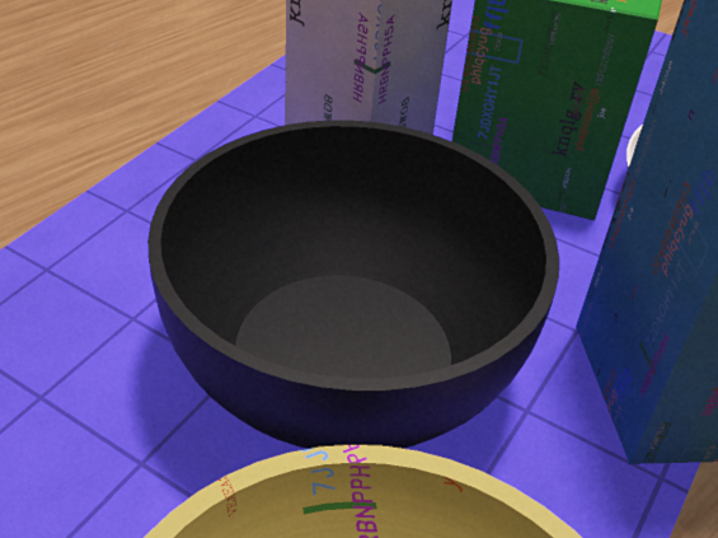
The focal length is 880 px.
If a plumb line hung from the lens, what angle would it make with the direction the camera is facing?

48°

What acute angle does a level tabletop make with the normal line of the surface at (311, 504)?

20°

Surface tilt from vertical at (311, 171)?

9°

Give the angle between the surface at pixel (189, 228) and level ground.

82°

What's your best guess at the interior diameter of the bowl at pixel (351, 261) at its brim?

115 mm

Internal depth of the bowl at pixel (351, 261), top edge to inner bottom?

53 mm

